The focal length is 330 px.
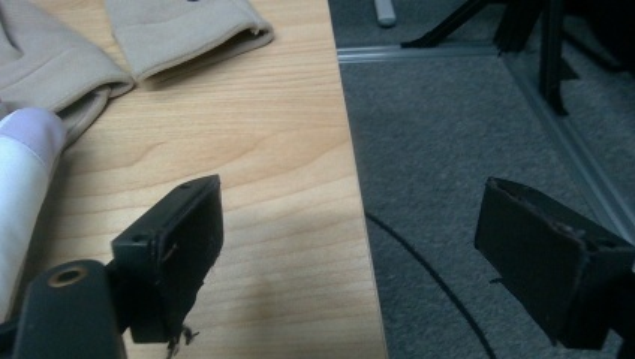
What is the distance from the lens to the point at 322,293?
10.9 centimetres

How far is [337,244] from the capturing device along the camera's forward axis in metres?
0.120

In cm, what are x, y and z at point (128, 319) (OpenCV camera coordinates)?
(-3.7, 2.8, 6.4)

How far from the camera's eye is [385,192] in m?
0.802

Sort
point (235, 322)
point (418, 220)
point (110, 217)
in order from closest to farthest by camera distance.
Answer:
1. point (235, 322)
2. point (110, 217)
3. point (418, 220)

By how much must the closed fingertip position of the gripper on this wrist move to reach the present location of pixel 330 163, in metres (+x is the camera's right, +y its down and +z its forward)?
(-0.003, -0.013, 0.032)

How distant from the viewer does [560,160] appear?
33.21 inches

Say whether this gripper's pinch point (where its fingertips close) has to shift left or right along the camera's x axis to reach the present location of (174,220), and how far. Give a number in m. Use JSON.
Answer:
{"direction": "left", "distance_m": 0.039}

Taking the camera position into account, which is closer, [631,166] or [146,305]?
[146,305]

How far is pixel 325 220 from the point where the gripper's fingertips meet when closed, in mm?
18

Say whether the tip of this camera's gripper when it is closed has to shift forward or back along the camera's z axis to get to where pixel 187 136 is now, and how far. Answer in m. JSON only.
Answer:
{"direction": "forward", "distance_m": 0.045}

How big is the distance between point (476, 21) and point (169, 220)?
1485 mm

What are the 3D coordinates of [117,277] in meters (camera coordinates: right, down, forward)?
(-0.038, 0.019, 0.062)

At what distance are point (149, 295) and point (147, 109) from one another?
0.135m

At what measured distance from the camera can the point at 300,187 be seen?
0.136m

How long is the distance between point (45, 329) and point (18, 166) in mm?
97

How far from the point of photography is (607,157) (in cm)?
84.1

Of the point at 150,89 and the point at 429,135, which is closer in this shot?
the point at 150,89

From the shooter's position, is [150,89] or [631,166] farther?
[631,166]

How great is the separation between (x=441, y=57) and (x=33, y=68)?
1.171 metres

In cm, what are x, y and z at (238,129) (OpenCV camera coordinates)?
(-3.8, -2.4, 15.8)

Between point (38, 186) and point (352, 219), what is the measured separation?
0.116m

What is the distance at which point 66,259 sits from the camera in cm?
12.1

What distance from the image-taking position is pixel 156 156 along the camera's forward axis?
0.495ft

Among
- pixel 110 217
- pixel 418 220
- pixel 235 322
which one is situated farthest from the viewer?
pixel 418 220

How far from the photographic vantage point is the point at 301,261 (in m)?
0.117

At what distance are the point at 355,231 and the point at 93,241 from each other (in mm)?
102
